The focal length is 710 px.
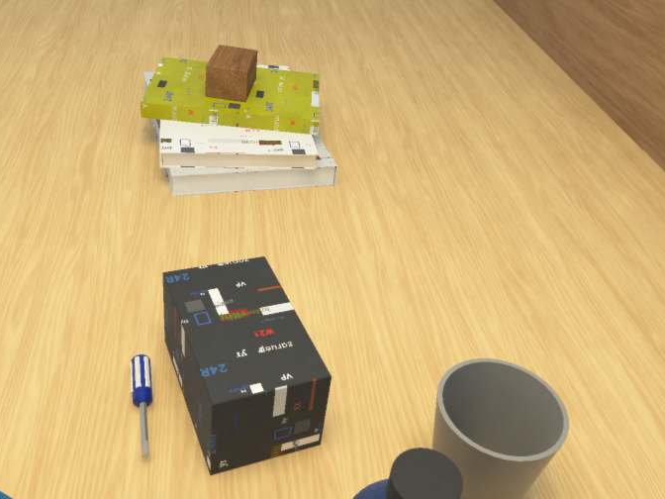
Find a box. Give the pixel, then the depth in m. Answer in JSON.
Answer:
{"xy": [243, 363], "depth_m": 0.427}

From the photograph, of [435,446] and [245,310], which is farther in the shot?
[245,310]

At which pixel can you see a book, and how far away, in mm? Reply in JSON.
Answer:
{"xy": [260, 110], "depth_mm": 732}

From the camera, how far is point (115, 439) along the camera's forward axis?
45.2cm

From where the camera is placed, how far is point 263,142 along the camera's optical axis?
712mm

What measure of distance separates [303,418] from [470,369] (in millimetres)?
108

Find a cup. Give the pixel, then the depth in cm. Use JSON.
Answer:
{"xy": [498, 424], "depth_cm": 44.6}

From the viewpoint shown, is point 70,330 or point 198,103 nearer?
point 70,330

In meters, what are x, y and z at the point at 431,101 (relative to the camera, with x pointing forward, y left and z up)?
(0.943, -0.133, 0.198)

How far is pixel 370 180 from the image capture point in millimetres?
754

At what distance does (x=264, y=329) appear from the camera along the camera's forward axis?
0.454m

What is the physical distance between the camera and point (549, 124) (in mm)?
929

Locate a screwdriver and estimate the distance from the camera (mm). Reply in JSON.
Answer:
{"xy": [142, 394], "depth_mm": 467}

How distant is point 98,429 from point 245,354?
11.3 centimetres

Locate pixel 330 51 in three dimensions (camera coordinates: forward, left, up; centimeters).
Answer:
(104.5, 0.4, 29.2)

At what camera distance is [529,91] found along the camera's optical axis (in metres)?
1.014

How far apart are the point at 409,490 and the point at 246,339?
7.35 inches

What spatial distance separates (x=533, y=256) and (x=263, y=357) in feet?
1.120

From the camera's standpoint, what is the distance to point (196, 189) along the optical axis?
0.691 meters

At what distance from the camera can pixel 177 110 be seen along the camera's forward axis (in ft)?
2.360

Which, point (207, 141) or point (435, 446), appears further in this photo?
point (207, 141)
